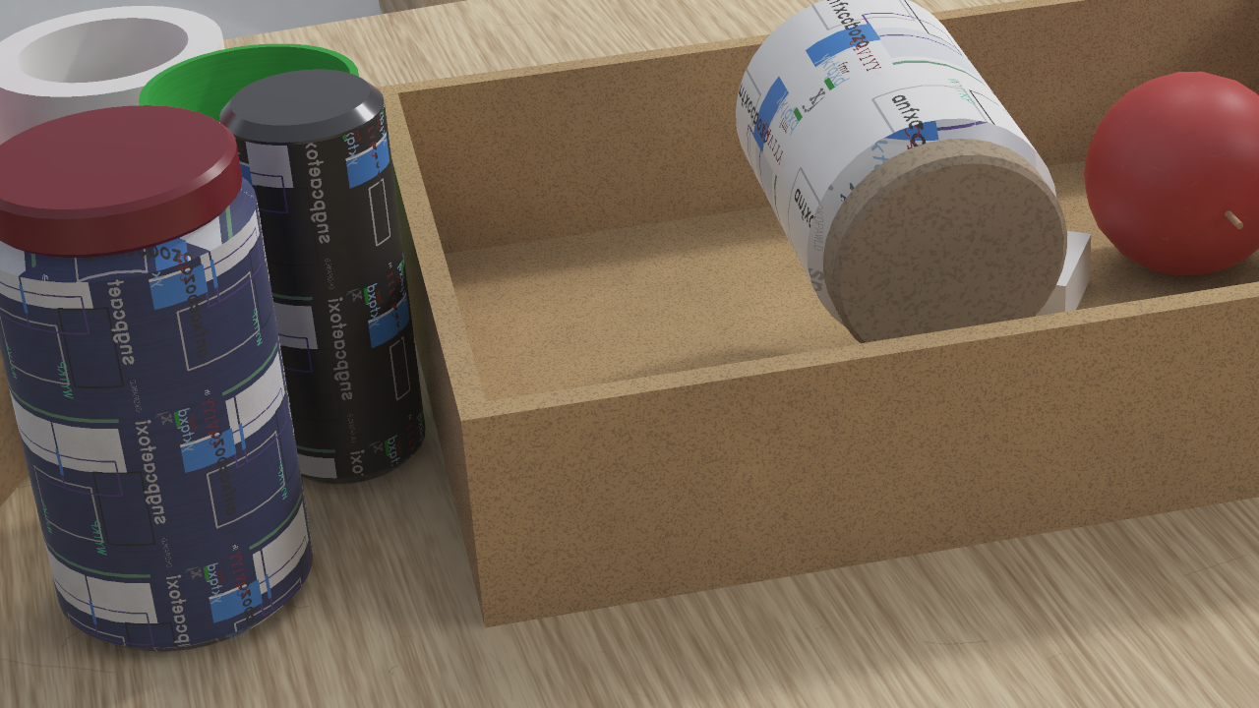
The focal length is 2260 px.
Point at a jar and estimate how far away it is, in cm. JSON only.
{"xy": [898, 172], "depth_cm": 69.9}
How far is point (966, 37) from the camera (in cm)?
91.5
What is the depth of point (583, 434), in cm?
67.2
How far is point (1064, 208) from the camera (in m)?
0.916
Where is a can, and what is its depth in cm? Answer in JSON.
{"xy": [333, 267], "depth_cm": 73.1}
